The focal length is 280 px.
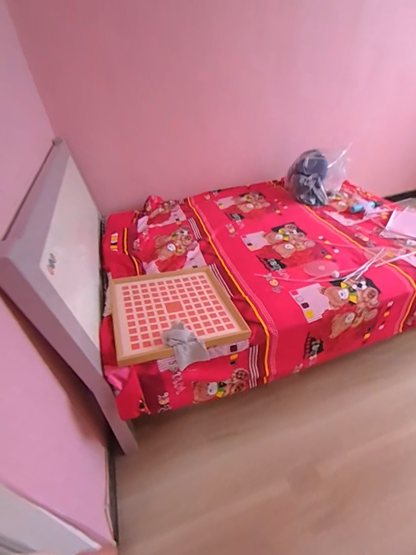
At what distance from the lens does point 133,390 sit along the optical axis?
3.055ft

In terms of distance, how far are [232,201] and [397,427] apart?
1666 mm

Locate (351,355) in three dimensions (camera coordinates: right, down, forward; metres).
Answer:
(0.854, 0.462, 1.675)

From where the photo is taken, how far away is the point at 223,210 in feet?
6.52

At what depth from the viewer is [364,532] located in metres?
1.03

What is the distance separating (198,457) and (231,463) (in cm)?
15.1

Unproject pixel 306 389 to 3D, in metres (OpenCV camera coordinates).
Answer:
(0.520, 0.593, 1.485)

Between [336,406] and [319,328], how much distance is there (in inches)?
19.18

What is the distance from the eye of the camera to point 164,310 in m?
1.17

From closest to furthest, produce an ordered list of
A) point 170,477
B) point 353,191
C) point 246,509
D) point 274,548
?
point 274,548 → point 246,509 → point 170,477 → point 353,191

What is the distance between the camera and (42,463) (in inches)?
28.25

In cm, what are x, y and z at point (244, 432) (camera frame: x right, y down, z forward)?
(17.1, 72.7, 132.4)

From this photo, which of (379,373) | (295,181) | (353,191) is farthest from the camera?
(353,191)

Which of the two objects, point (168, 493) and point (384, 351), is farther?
point (384, 351)

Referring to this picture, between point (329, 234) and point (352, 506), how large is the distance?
1303mm

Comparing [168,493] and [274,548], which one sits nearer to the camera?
[274,548]

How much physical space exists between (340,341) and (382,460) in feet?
1.66

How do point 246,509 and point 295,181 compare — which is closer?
point 246,509

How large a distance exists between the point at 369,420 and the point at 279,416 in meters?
0.42

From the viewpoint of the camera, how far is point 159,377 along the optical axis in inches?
38.76

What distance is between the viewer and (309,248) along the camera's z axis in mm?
1567

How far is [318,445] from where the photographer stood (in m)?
1.24

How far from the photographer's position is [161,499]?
117.1cm
